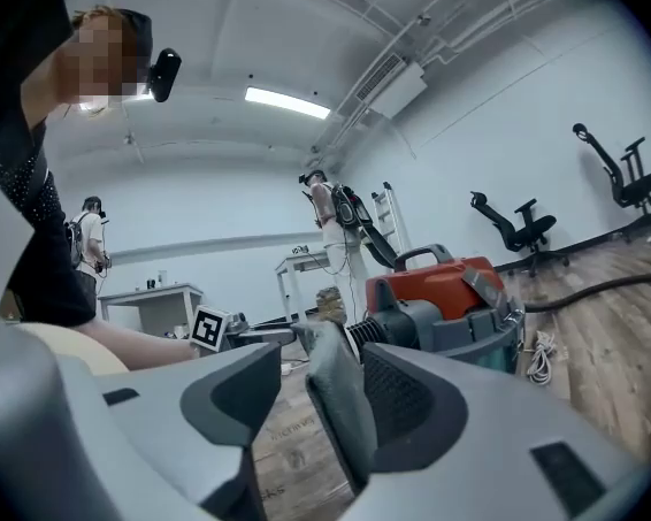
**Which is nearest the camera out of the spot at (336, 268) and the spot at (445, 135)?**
spot at (336, 268)

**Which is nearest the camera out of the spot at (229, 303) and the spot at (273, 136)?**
spot at (229, 303)

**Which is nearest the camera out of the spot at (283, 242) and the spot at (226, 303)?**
spot at (226, 303)

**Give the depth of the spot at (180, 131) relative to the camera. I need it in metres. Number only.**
2.06

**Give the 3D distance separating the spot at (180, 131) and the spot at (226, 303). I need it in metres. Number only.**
3.12

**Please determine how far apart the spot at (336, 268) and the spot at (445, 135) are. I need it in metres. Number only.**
2.75

